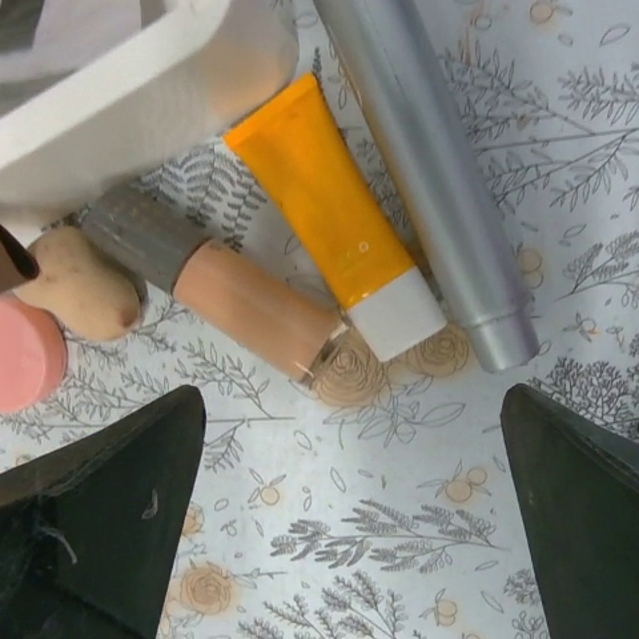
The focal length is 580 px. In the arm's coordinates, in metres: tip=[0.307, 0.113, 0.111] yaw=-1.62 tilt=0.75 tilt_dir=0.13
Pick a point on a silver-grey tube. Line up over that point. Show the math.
Silver-grey tube: pixel (376, 27)
Going straight down, the gripper lands at: (390, 341)
Offset right in the picture ~ -0.004 m
Offset up in the picture ~ 0.115 m
Picture right, in the arm's axes = (cos(yaw), sin(yaw)) = (cos(-1.62), sin(-1.62)) = (-0.049, -0.999)
Picture up, in the arm's axes = (-sin(yaw), cos(yaw)) = (0.999, -0.049)
Move = offset right * picture right + offset up * picture up = -0.004 * (-0.049, -0.999) + 0.115 * (0.999, -0.049) = (0.115, -0.002) m
New position = tip + move = (0.307, 0.113) + (0.115, -0.002) = (0.422, 0.111) m
Length of the move = sqrt(0.115**2 + (-0.002)**2) = 0.115 m
Lined up to begin with (within 0.02 m)? 0.115 >= 0.02, so no
